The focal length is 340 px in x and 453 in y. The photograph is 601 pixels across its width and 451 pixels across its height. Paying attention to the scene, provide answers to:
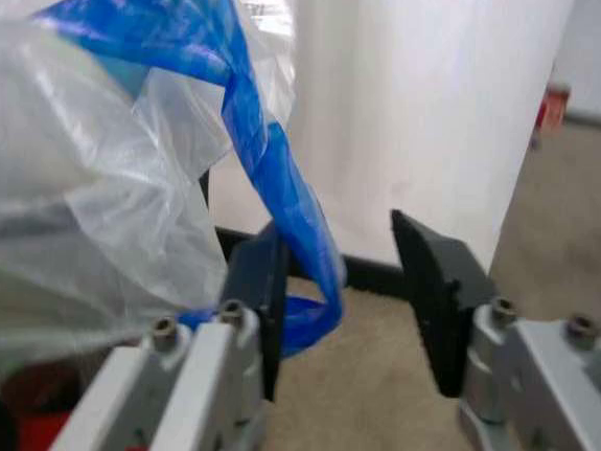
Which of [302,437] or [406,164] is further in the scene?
[406,164]

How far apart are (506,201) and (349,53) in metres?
0.300

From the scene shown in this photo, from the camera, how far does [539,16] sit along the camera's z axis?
1.478 feet

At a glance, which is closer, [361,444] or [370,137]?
[361,444]

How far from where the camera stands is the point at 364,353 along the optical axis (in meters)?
0.509

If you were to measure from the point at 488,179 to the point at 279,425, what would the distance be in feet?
1.354

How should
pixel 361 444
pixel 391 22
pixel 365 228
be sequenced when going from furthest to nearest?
pixel 365 228
pixel 391 22
pixel 361 444

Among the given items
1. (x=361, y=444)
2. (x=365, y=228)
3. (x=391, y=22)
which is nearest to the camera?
(x=361, y=444)

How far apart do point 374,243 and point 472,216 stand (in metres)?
0.160

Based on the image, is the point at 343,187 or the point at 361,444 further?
the point at 343,187

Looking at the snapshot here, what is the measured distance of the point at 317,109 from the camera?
0.529 meters

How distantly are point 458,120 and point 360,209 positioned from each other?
179 mm

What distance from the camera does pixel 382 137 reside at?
53.0cm

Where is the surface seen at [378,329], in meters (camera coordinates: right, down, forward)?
(0.128, 0.126, 0.550)

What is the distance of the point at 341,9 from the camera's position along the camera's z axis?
0.482m

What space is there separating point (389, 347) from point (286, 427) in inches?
7.61

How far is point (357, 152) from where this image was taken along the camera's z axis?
1.777 ft

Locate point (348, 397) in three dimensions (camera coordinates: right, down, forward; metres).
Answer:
(0.064, 0.171, 0.450)

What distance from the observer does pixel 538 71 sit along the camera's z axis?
47.1 centimetres

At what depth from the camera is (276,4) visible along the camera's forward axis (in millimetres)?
423

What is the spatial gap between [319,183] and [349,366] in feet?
0.729

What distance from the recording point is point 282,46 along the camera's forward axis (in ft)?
1.407

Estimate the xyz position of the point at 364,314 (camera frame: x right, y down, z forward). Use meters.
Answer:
(0.108, 0.112, 0.572)
